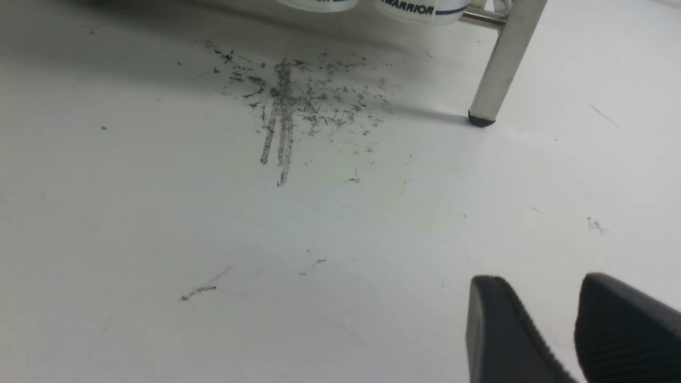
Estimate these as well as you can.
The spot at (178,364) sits 21.0 centimetres from the camera.
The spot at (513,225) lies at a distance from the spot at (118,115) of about 26.4 centimetres.
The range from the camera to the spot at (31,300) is 21.9 centimetres.
